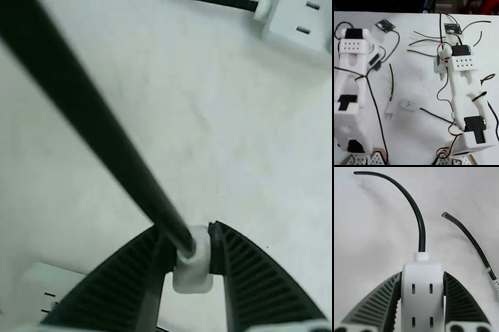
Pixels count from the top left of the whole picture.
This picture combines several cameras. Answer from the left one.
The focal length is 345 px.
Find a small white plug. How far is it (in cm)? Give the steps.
Pixel: (192, 271)
Endpoints: (176, 260), (210, 260)
Apparent span = 210 − 176 = 34 px
True span ≈ 1.2 cm
Distance = focal length × true span / apparent span = 345 × 1.2 / 34 = 12.2 cm
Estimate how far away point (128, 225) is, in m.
0.219
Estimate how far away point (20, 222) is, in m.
0.220
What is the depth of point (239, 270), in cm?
10.5
